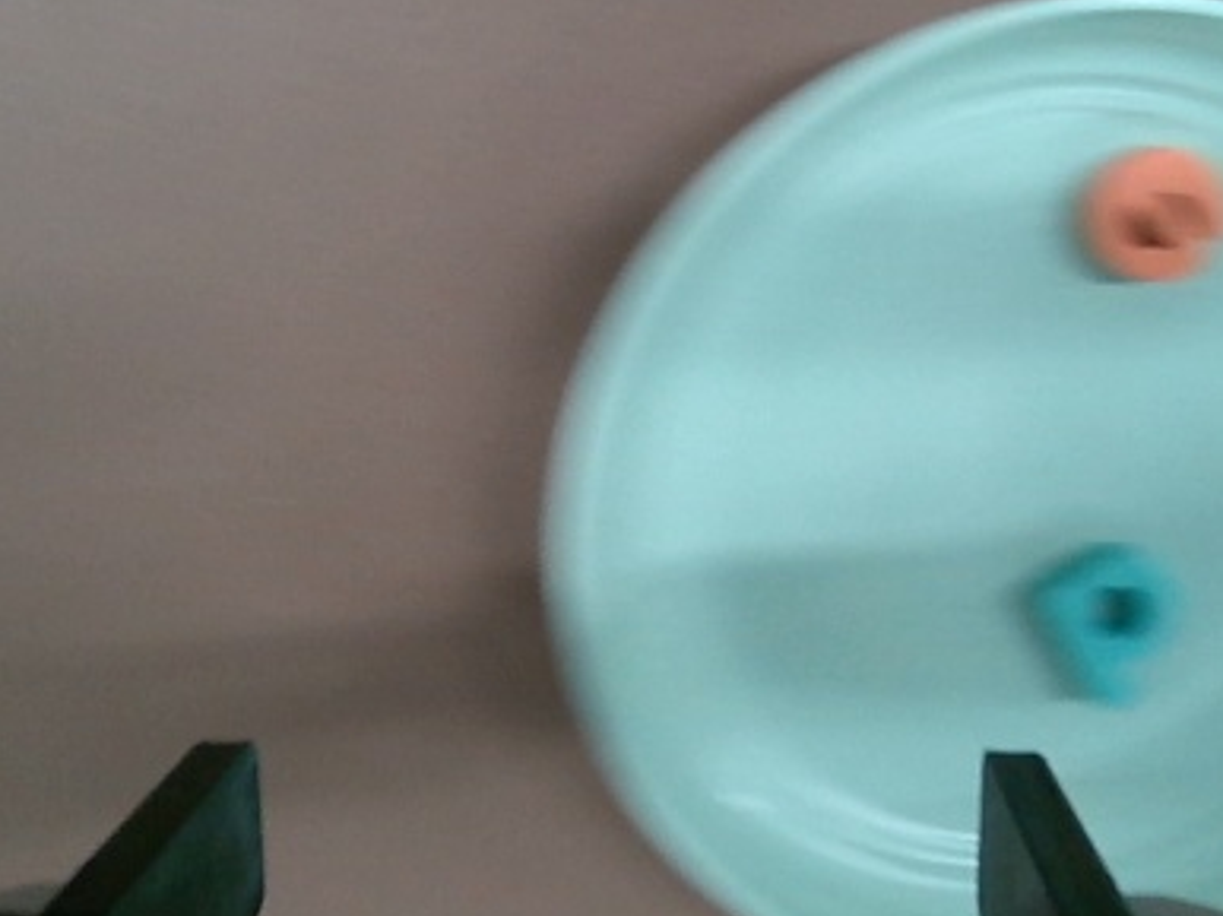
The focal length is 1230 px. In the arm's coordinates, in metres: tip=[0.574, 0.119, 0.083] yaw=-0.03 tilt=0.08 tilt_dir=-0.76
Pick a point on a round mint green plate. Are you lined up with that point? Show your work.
Round mint green plate: pixel (739, 518)
Going straight down, the gripper lands at: (627, 589)
Offset right in the picture ≈ 0.022 m
Offset up in the picture ≈ 0.010 m
Picture right, in the arm's axes = (cos(yaw), sin(yaw)) = (cos(-0.03), sin(-0.03)) = (1.000, -0.030)
Picture up, in the arm's axes = (-sin(yaw), cos(yaw)) = (0.030, 1.000)
Move = offset right × picture right + offset up × picture up = 0.022 × (1.000, -0.030) + 0.010 × (0.030, 1.000) = (0.022, 0.009) m
Target = tip + move = (0.574, 0.119) + (0.022, 0.009) = (0.596, 0.128) m
Distance to move = √(0.022² + 0.009²) = 0.024 m
Lined up (within 0.02 m)? 0.024 ≥ 0.02, so no
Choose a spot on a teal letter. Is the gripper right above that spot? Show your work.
Teal letter: pixel (1104, 622)
Going straight down, the gripper lands at: (627, 589)
Offset right in the picture ≈ 0.098 m
Offset up in the picture ≈ -0.016 m
Picture right, in the arm's axes = (cos(yaw), sin(yaw)) = (cos(-0.03), sin(-0.03)) = (1.000, -0.030)
Picture up, in the arm's axes = (-sin(yaw), cos(yaw)) = (0.030, 1.000)
Move = offset right × picture right + offset up × picture up = 0.098 × (1.000, -0.030) + (-0.016) × (0.030, 1.000) = (0.098, -0.019) m
Target = tip + move = (0.574, 0.119) + (0.098, -0.019) = (0.672, 0.100) m
Distance to move = √(0.098² + (-0.019)²) = 0.100 m
Lined up (within 0.02 m)? 0.100 ≥ 0.02, so no
